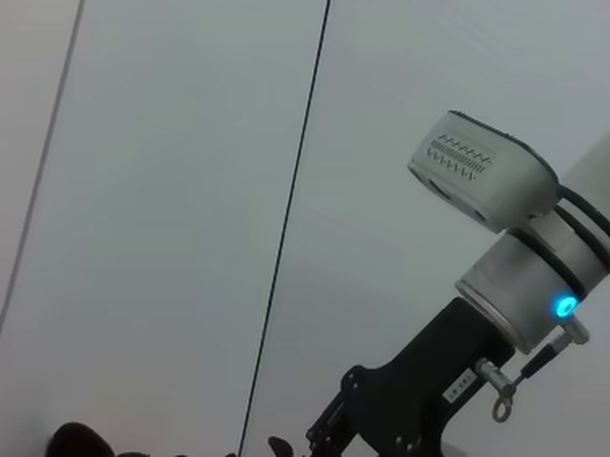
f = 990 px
Point [514, 93] has a depth from the camera of 962 mm.
Point [270, 69] lies at a distance from point [412, 259] of about 227 mm.
The image puts point [412, 259] at a depth of 953 mm.
Weighing point [295, 114] against point [70, 186] for camera distance, the nearer is point [70, 186].
Of point [23, 73] and point [270, 69], the camera is closer to point [23, 73].
The camera is separated from point [222, 378] by 908 mm.
